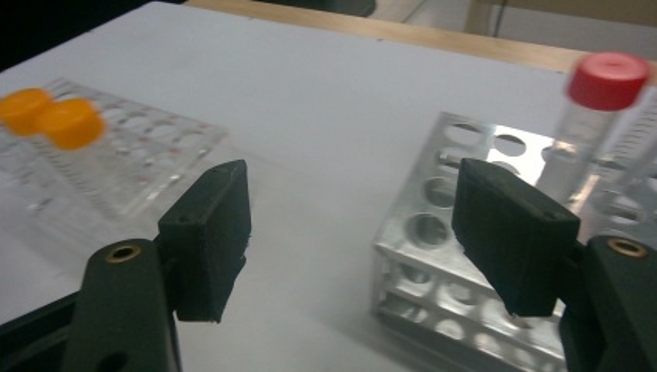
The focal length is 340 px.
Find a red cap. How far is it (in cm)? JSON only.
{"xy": [612, 73], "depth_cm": 10.7}
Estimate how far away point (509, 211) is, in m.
0.076
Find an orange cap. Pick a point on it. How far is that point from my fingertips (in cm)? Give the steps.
Where the fingertips would meet: at (354, 205), depth ≈ 11.2 cm
Orange cap: at (72, 124), depth ≈ 13.0 cm
Forward = object depth - fingertip depth = 13.0 - 11.2 = 1.8 cm
Right of the fingertips ≈ -10.8 cm
Down from the fingertips ≈ -3.0 cm
Distance = √(forward² + right² + down²) = √(1.8² + (-10.8)² + (-3.0)²) = 11.4 cm
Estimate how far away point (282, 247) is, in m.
0.228
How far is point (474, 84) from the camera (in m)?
0.344
